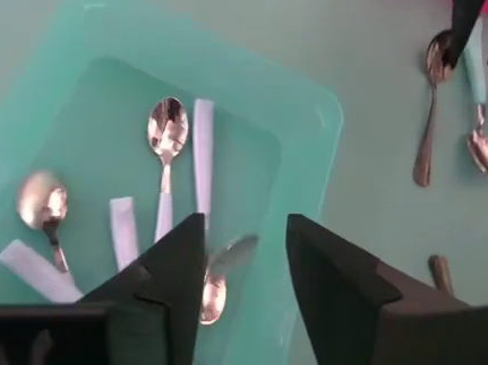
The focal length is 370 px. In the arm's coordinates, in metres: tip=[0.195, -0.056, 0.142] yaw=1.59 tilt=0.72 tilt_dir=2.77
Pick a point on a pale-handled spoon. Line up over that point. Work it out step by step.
Pale-handled spoon: pixel (169, 116)
Where the gripper would land: (159, 258)
Error right in the picture ≈ 0.001 m
Error up in the picture ≈ 0.101 m
Picture right, in the arm's axes = (cos(yaw), sin(yaw)) = (cos(1.59), sin(1.59)) = (-0.019, 1.000)
Picture up, in the arm's axes = (-sin(yaw), cos(yaw)) = (-1.000, -0.019)
Move = error right · picture right + error up · picture up = 0.001 · (-0.019, 1.000) + 0.101 · (-1.000, -0.019) = (-0.101, -0.001) m
Target = tip + move = (0.195, -0.056) + (-0.101, -0.001) = (0.094, -0.057) m
Length of the move = √((-0.101)² + (-0.001)²) = 0.101 m
Lined up already (within 0.02 m)? 0.101 ≥ 0.02, so no
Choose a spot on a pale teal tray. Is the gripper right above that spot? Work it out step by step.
Pale teal tray: pixel (123, 55)
Where the gripper would land: (159, 258)
Error right in the picture ≈ -0.035 m
Error up in the picture ≈ 0.149 m
Picture right, in the arm's axes = (cos(yaw), sin(yaw)) = (cos(1.59), sin(1.59)) = (-0.019, 1.000)
Picture up, in the arm's axes = (-sin(yaw), cos(yaw)) = (-1.000, -0.019)
Move = error right · picture right + error up · picture up = -0.035 · (-0.019, 1.000) + 0.149 · (-1.000, -0.019) = (-0.148, -0.038) m
Target = tip + move = (0.195, -0.056) + (-0.148, -0.038) = (0.047, -0.094) m
Length of the move = √((-0.148)² + (-0.038)²) = 0.153 m
Lined up (within 0.02 m)? 0.153 ≥ 0.02, so no
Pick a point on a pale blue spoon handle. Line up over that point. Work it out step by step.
Pale blue spoon handle: pixel (471, 63)
Where the gripper would land: (159, 258)
Error right in the picture ≈ 0.320 m
Error up in the picture ≈ 0.204 m
Picture right, in the arm's axes = (cos(yaw), sin(yaw)) = (cos(1.59), sin(1.59)) = (-0.019, 1.000)
Picture up, in the arm's axes = (-sin(yaw), cos(yaw)) = (-1.000, -0.019)
Move = error right · picture right + error up · picture up = 0.320 · (-0.019, 1.000) + 0.204 · (-1.000, -0.019) = (-0.210, 0.316) m
Target = tip + move = (0.195, -0.056) + (-0.210, 0.316) = (-0.015, 0.260) m
Length of the move = √((-0.210)² + 0.316²) = 0.379 m
Lined up already (within 0.02 m)? 0.379 ≥ 0.02, so no
